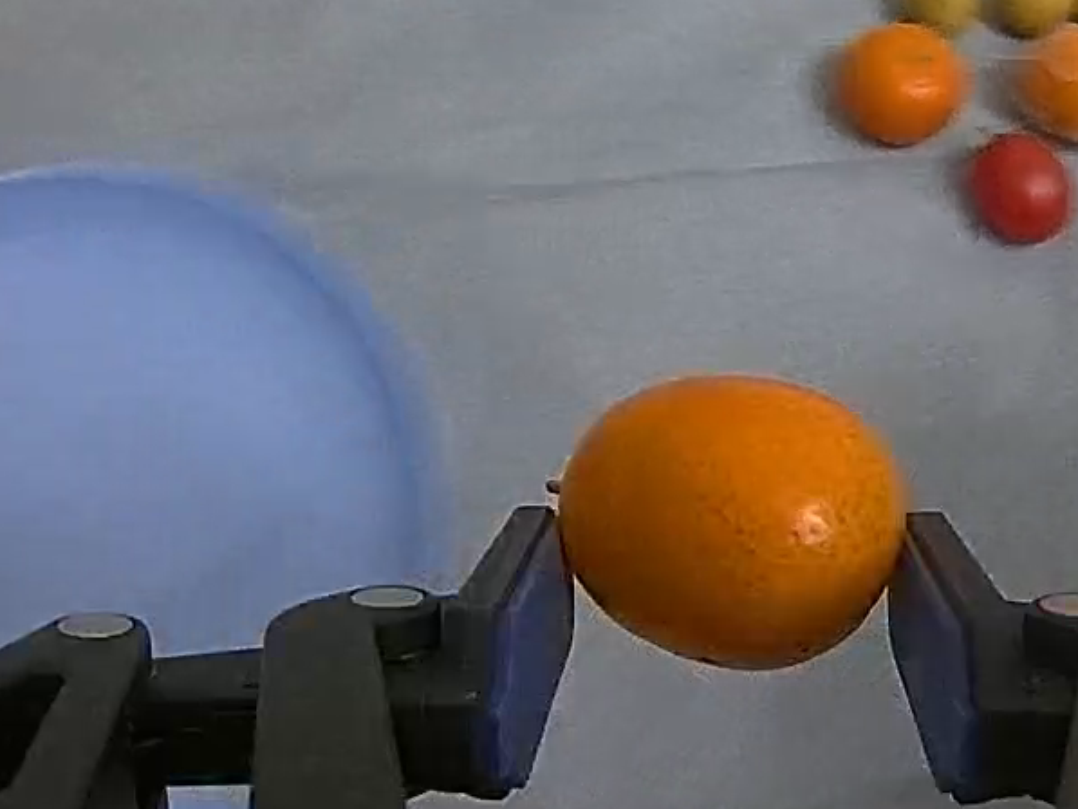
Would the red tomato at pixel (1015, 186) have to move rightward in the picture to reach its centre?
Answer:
No
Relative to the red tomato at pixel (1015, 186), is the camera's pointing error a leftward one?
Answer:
Yes
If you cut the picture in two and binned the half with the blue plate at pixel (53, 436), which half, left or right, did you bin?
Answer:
Left
